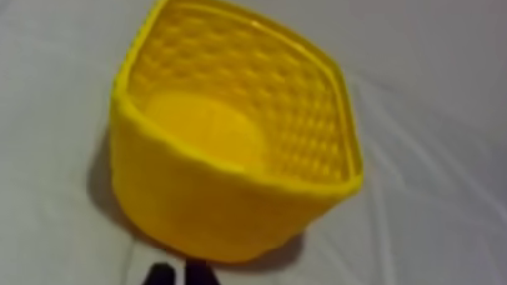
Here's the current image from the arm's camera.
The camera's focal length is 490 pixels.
width of the yellow basket at (x=187, y=180) in scene (inches):
6.4
lens-to-yellow basket at (x=187, y=180) distance (inches):
11.4
